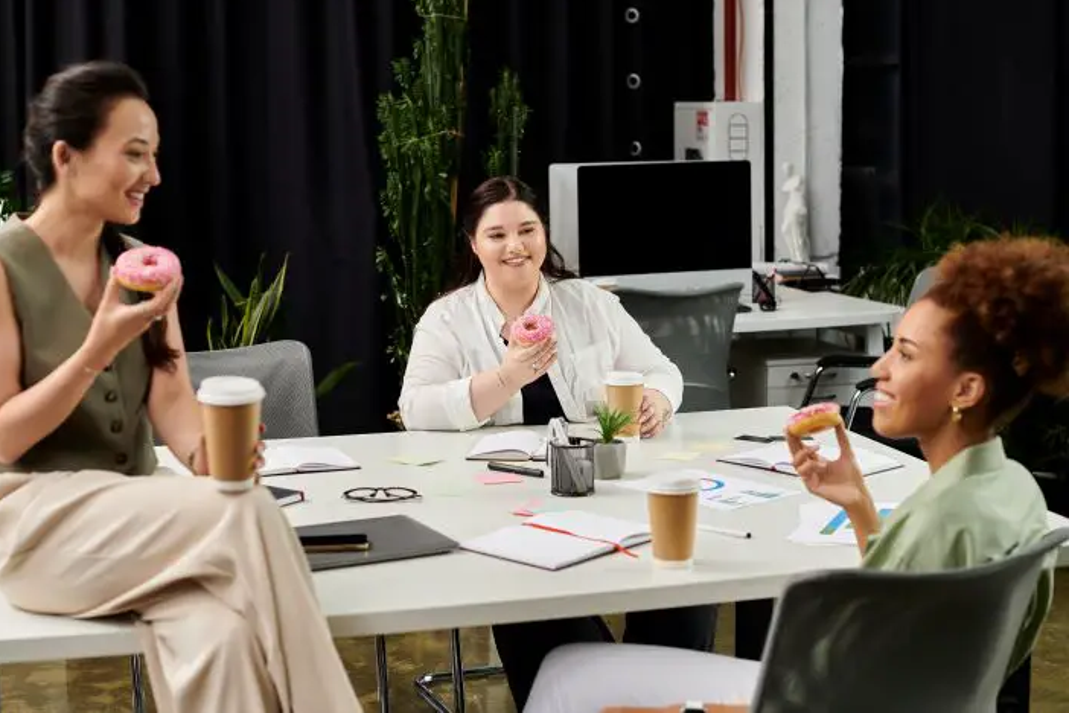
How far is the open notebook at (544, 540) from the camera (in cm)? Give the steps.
Endpoints: (472, 552), (647, 524)
Actual size ≈ 27.4 cm
Size in pixels = √((647 - 472)² + (552 - 524)²) = 177 px
Focal length ≈ 1680 px
Distance from the camera = focal length × actual size / size in pixels = 1680 × 27.4 / 177 = 260.1 cm
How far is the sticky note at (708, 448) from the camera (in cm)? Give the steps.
Endpoints: (688, 448), (728, 446)
Actual size ≈ 8.0 cm
Size in pixels = √((728 - 688)² + (448 - 446)²) = 40 px
Distance from the camera = focal length × actual size / size in pixels = 1680 × 8.0 / 40 = 336.0 cm
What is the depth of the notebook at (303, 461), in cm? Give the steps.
Endpoints: (259, 471), (359, 464)
Actual size ≈ 19.1 cm
Size in pixels = √((359 - 259)² + (471 - 464)²) = 100 px
Distance from the camera = focal length × actual size / size in pixels = 1680 × 19.1 / 100 = 320.9 cm
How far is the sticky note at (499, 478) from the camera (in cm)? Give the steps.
Endpoints: (477, 478), (521, 478)
Actual size ≈ 8.0 cm
Size in pixels = 521 - 477 = 44 px
Distance from the camera = focal length × actual size / size in pixels = 1680 × 8.0 / 44 = 305.5 cm
